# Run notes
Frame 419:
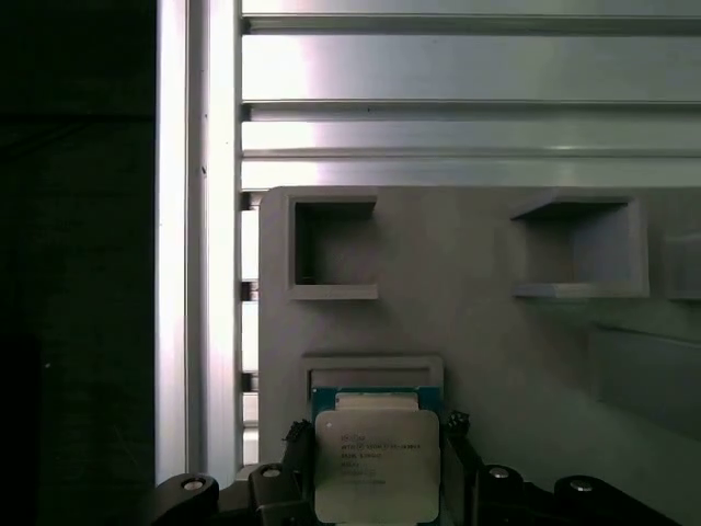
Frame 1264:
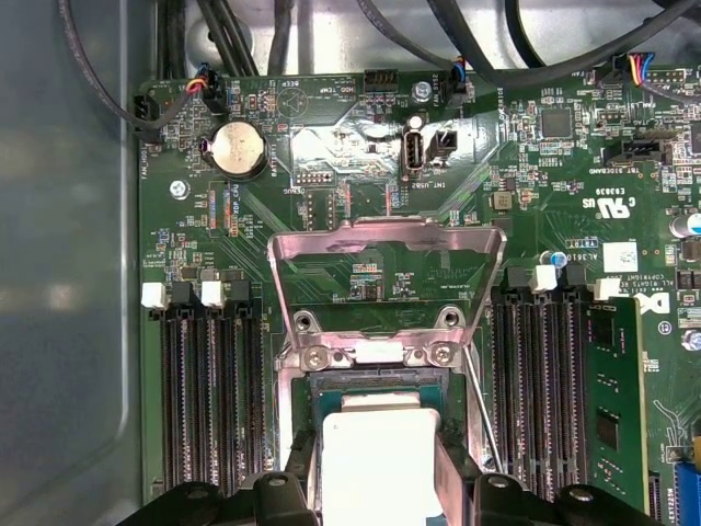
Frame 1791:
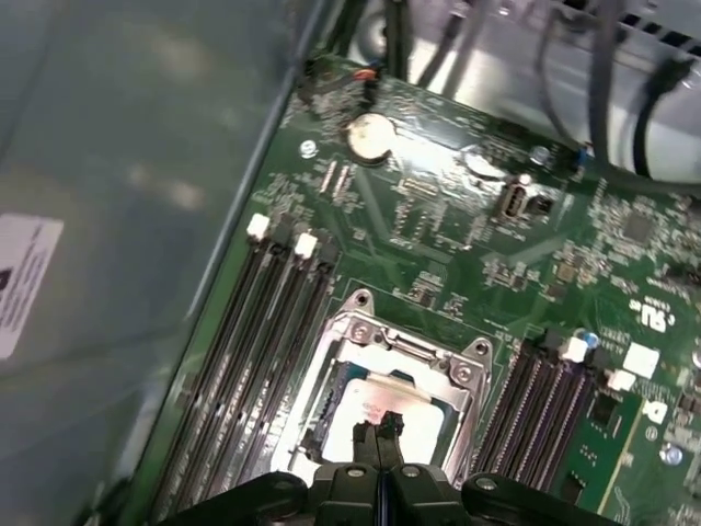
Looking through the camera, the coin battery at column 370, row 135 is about 7.4 in away.
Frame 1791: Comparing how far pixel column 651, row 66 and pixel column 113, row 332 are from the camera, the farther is pixel column 651, row 66.
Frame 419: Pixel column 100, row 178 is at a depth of 40.4 in.
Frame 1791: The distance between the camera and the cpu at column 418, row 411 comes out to 7.1 in.
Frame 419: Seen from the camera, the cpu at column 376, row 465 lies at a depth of 5.7 in.
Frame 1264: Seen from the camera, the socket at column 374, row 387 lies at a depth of 6.3 in.
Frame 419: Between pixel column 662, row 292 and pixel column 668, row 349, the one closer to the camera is pixel column 668, row 349.
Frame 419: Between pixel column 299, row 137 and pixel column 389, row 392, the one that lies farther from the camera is pixel column 299, row 137.
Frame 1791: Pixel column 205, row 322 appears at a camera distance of 7.5 in.
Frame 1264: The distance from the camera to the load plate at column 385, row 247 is 6.6 in.
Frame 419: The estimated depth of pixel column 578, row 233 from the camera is 7.1 in.
